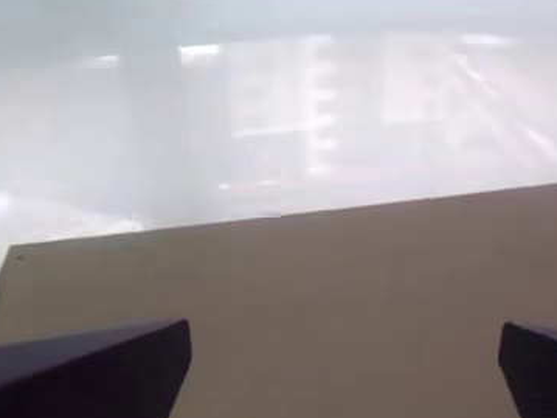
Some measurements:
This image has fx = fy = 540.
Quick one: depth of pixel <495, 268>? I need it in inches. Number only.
20.7
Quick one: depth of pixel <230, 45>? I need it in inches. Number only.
28.6
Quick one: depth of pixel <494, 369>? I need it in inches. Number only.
16.6
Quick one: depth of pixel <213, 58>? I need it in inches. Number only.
29.0
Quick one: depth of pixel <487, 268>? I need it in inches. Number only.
20.8
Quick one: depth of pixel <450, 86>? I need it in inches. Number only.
30.8
